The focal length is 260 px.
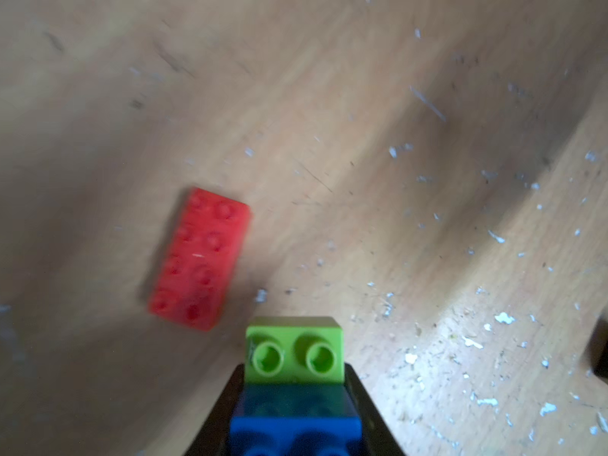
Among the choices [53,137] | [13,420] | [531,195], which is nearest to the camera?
[13,420]

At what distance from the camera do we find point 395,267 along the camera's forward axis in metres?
0.154

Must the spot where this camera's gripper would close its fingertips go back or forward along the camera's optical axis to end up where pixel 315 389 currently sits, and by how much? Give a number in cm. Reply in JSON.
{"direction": "back", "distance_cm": 1.9}

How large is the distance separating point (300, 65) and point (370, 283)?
13.7 centimetres

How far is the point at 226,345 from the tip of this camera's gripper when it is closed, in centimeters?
5.7

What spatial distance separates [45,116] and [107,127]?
0.036m

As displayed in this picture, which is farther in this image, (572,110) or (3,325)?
(572,110)

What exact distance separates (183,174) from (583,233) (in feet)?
0.824

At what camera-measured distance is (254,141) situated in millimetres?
157

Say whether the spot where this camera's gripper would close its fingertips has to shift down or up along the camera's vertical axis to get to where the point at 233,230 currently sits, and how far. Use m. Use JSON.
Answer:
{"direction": "up", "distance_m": 0.050}

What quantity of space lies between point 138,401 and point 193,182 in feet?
0.375

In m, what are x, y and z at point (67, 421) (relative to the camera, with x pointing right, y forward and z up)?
(-0.121, 0.122, -0.092)

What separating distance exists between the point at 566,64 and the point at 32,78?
1.161ft

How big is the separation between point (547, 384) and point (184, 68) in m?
0.280

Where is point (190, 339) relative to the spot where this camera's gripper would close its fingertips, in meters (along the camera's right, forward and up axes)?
(-0.056, 0.040, -0.006)

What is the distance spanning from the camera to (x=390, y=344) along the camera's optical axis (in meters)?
0.147

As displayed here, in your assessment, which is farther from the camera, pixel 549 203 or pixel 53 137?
pixel 549 203

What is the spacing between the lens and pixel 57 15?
155mm

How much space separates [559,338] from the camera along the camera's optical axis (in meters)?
0.160

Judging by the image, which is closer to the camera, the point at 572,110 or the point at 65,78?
the point at 65,78

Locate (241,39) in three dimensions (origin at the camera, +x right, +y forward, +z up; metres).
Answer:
(-0.042, 0.167, 0.116)

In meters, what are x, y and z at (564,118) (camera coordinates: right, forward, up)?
(0.175, 0.185, 0.070)

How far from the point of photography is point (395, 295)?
152 millimetres

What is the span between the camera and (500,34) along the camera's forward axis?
0.626 ft

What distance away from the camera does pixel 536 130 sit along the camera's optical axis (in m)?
0.181

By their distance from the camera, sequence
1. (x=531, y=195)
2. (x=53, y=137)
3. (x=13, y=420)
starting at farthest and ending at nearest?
(x=531, y=195)
(x=53, y=137)
(x=13, y=420)

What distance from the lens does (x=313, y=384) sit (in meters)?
0.078
